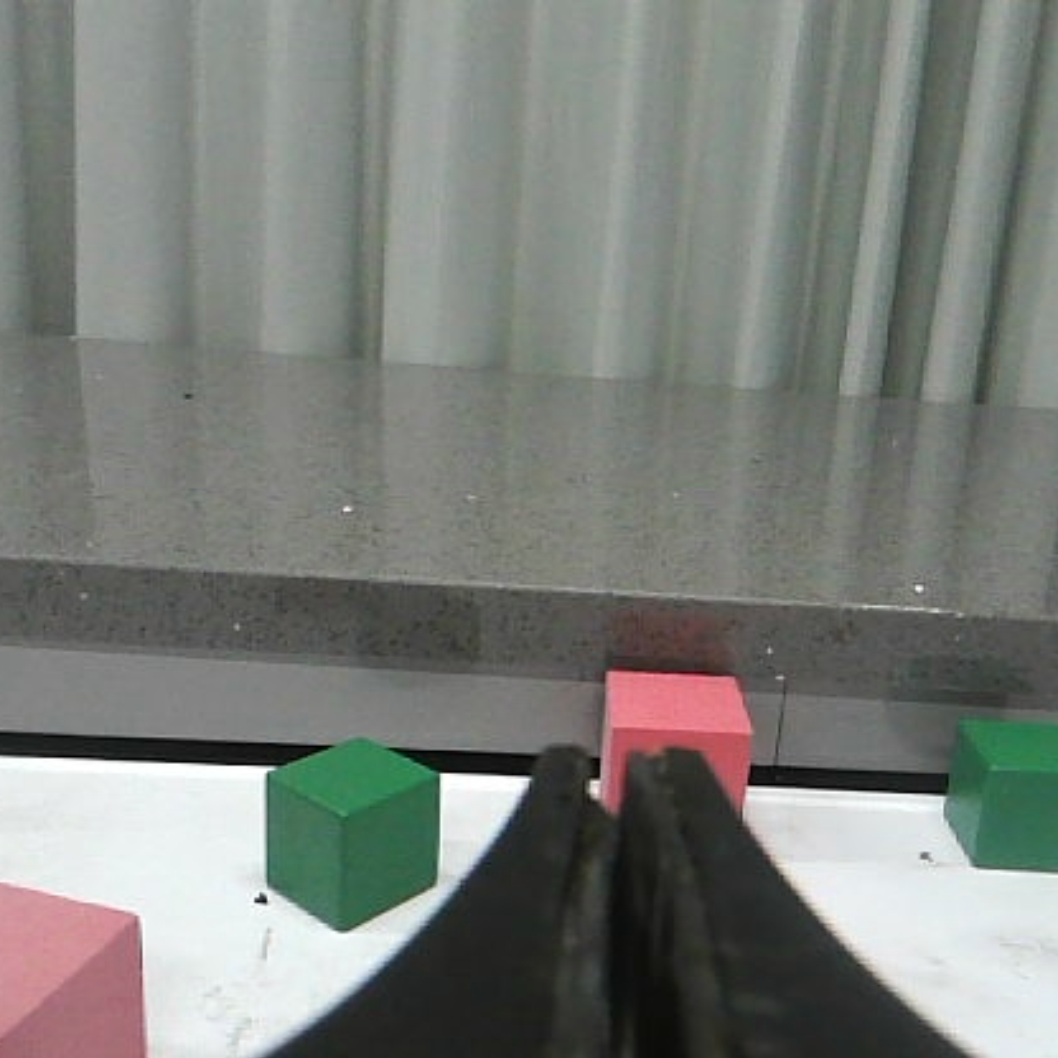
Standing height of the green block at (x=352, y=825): 4.9 centimetres
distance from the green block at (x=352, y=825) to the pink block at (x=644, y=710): 13.4 centimetres
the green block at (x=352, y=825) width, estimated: 6.3 centimetres
